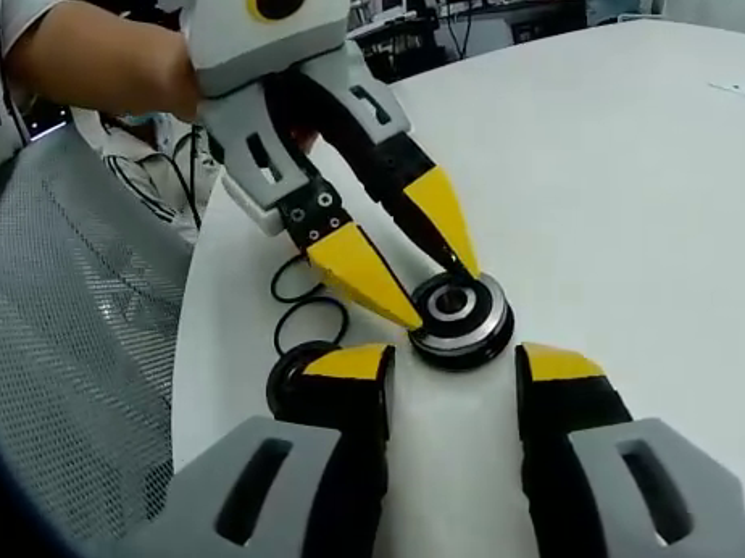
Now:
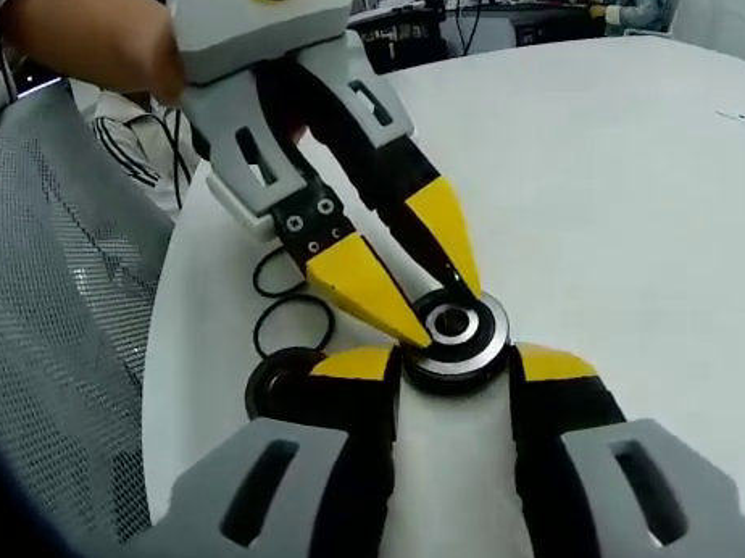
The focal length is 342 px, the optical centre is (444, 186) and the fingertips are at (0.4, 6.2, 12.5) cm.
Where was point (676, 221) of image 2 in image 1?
[671, 194]
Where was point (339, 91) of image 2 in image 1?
[341, 96]
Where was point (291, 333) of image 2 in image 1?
[308, 330]
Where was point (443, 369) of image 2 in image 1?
[443, 344]
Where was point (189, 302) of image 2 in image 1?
[214, 313]
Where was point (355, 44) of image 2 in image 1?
[354, 52]
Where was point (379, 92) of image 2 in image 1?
[378, 95]
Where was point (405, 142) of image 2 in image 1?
[403, 138]
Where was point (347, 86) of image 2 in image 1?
[349, 91]
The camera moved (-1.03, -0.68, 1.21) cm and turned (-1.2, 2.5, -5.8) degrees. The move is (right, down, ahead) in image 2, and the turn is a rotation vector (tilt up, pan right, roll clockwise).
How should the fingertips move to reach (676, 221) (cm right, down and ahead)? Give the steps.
Same point in image 1: (671, 194)
Lens distortion: too large to triangulate
Depth ~ 17.1 cm
Right of the camera ~ 14.0 cm
Down from the camera ~ 2.1 cm
Offset = (right, down, depth) - fingertips = (14.0, 2.1, 17.1) - (0.4, 6.2, 12.5) = (13.6, -4.1, 4.6) cm
Between the fingers? no
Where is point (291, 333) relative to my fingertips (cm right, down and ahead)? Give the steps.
Same point in image 1: (308, 330)
Lens distortion: too large to triangulate
Depth ~ 13.9 cm
Right of the camera ~ -7.3 cm
Down from the camera ~ 6.9 cm
Offset = (right, down, depth) - fingertips = (-7.3, 6.9, 13.9) - (0.4, 6.2, 12.5) = (-7.7, 0.7, 1.4) cm
Between the fingers? no
